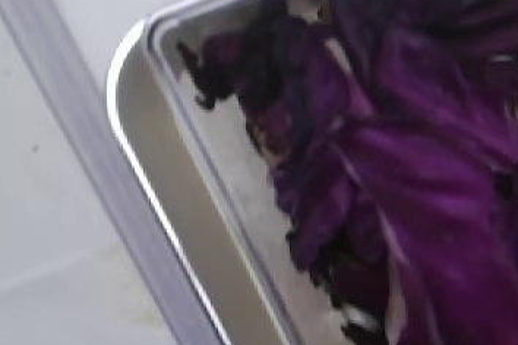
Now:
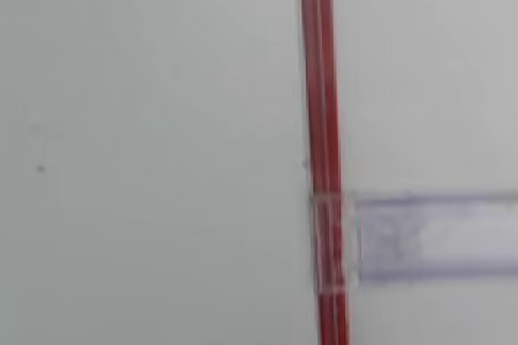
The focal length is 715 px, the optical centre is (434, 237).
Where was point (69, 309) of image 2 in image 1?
out of view
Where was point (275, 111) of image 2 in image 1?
out of view
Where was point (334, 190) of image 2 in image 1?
out of view
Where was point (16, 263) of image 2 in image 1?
out of view
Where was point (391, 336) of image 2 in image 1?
out of view
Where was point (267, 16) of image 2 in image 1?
out of view
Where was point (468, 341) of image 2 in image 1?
out of view
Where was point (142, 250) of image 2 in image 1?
out of view
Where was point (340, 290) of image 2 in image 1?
out of view
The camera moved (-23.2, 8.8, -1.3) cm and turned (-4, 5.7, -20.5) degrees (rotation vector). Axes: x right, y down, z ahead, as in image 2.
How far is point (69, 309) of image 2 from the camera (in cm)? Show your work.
Same point in image 1: out of view, so can't triangulate
Estimated depth ≈ 27.0 cm
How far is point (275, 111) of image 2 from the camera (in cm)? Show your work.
Same point in image 1: out of view, so can't triangulate
Estimated depth ≈ 25.4 cm
